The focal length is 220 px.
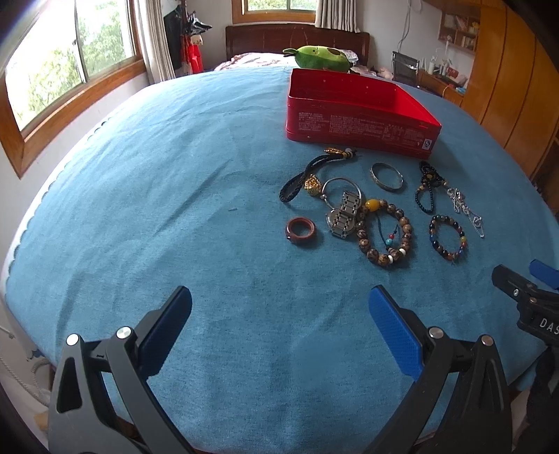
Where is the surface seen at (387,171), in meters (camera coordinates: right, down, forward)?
(0.147, -0.079, 0.261)

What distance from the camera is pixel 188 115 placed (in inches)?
14.61

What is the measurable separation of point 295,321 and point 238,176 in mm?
174

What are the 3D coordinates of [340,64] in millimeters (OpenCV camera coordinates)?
(193, -529, 520)

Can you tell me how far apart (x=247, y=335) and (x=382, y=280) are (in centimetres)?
12.4

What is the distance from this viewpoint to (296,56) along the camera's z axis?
0.535 metres

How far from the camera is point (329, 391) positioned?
4.80 inches

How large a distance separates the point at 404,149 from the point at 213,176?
0.284 metres

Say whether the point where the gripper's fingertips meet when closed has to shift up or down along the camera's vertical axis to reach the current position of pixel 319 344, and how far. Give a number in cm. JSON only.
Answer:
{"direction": "down", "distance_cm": 5.2}

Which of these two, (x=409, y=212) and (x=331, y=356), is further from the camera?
(x=409, y=212)

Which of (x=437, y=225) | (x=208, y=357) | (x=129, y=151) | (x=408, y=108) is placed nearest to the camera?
(x=208, y=357)

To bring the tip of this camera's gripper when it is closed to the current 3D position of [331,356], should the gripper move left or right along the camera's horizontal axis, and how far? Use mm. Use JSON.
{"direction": "right", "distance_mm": 39}

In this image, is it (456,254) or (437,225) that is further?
(437,225)

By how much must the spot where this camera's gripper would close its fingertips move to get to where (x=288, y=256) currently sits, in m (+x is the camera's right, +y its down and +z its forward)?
(0.007, -0.011, 0.058)

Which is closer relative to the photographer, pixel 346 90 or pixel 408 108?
pixel 408 108

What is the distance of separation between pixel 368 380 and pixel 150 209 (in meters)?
0.279

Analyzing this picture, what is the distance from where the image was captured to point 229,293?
0.169 meters

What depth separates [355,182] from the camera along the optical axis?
0.804 ft

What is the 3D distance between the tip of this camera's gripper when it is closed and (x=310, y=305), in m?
0.048

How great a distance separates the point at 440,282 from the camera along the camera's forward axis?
0.552 ft

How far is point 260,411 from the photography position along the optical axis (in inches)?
4.45

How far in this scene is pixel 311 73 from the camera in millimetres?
379

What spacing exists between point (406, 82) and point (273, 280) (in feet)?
8.763

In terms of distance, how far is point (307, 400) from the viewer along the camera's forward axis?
11.9 cm

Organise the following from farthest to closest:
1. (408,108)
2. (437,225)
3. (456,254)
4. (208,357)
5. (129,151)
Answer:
(408,108)
(129,151)
(437,225)
(456,254)
(208,357)

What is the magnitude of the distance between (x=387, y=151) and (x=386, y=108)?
0.226m

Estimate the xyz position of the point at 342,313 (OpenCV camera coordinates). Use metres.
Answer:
(0.050, 0.067, 0.158)
